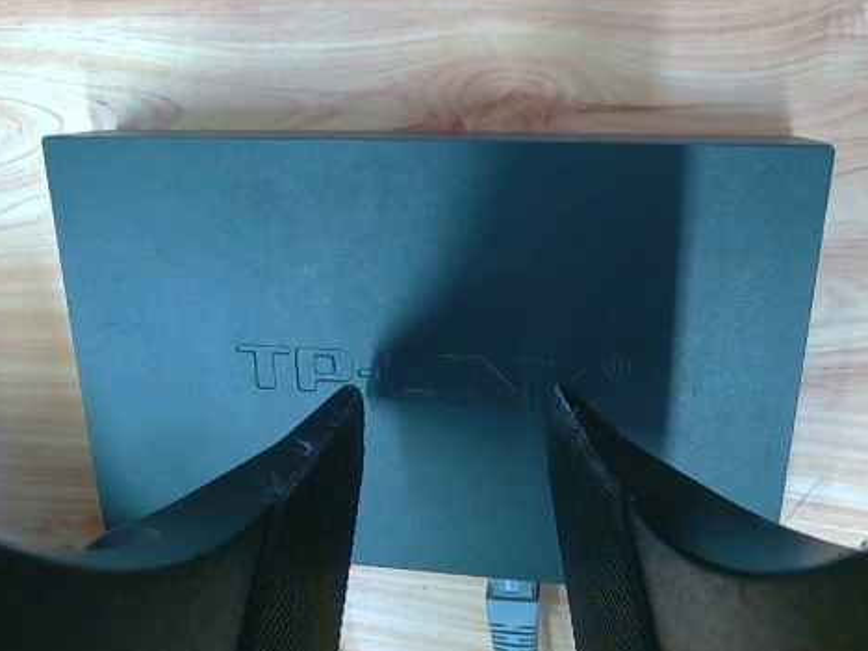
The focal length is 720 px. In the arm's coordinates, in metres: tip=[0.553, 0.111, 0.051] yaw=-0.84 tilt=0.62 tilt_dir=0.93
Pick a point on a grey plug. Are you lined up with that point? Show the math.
Grey plug: pixel (514, 620)
Where the gripper would land, going straight down: (456, 395)
Gap right in the picture: about 0.012 m
Gap up in the picture: about -0.063 m
Picture right, in the arm's axes = (cos(yaw), sin(yaw)) = (cos(-0.84), sin(-0.84)) = (0.667, -0.745)
Picture up, in the arm's axes = (-sin(yaw), cos(yaw)) = (0.745, 0.667)
Move = gap right * picture right + gap up * picture up = 0.012 * (0.667, -0.745) + (-0.063) * (0.745, 0.667) = (-0.039, -0.051) m
Goal = tip + move = (0.553, 0.111) + (-0.039, -0.051) = (0.514, 0.060) m
Length of the move = sqrt((-0.039)^2 + (-0.051)^2) = 0.064 m
Lined up (within 0.02 m)? 0.064 >= 0.02, so no
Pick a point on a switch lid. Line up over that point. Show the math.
Switch lid: pixel (433, 253)
Where the gripper would land, going straight down: (456, 395)
Gap right in the picture: about -0.005 m
Gap up in the picture: about 0.031 m
Picture right, in the arm's axes = (cos(yaw), sin(yaw)) = (cos(-0.84), sin(-0.84)) = (0.667, -0.745)
Picture up, in the arm's axes = (-sin(yaw), cos(yaw)) = (0.745, 0.667)
Move = gap right * picture right + gap up * picture up = -0.005 * (0.667, -0.745) + 0.031 * (0.745, 0.667) = (0.020, 0.024) m
Goal = tip + move = (0.553, 0.111) + (0.020, 0.024) = (0.573, 0.135) m
Length of the move = sqrt(0.020^2 + 0.024^2) = 0.031 m
Lined up before moving (within 0.02 m)? 0.031 >= 0.02, so no
